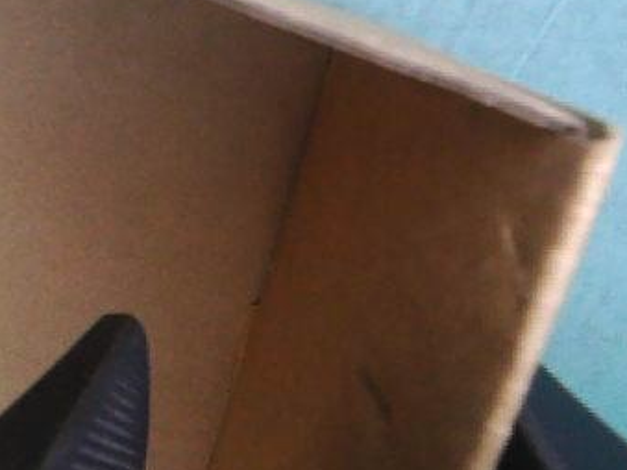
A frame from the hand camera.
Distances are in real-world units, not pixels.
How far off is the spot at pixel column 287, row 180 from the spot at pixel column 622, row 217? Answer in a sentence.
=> The actual distance between the spot at pixel column 622, row 217 and the spot at pixel column 287, row 180 is close to 2.9 in.
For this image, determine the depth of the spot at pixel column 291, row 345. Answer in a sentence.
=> In this image, the depth of the spot at pixel column 291, row 345 is roughly 6.2 in.
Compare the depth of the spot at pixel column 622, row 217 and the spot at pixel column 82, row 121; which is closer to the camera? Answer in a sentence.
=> Between the spot at pixel column 622, row 217 and the spot at pixel column 82, row 121, the one more in the foreground is the spot at pixel column 82, row 121.
